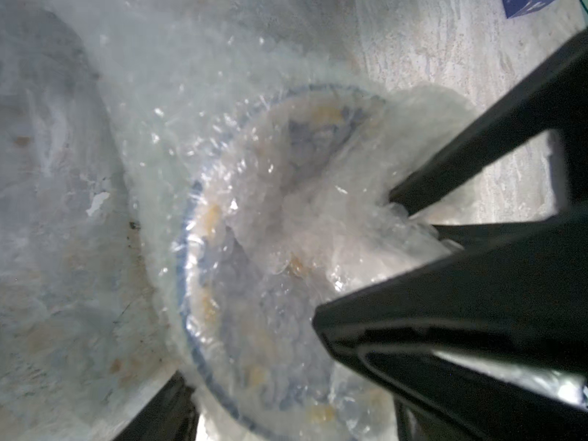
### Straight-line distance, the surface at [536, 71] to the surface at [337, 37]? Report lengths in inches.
About 5.2 inches apart.

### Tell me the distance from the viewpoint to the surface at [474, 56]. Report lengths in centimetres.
I'd say 22.3 centimetres.

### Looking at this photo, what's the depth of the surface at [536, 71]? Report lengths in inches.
I'd estimate 2.4 inches.

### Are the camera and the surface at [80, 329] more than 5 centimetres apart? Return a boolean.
True

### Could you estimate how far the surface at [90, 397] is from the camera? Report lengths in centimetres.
10.6 centimetres.

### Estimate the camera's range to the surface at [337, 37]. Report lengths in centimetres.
16.3 centimetres, roughly.

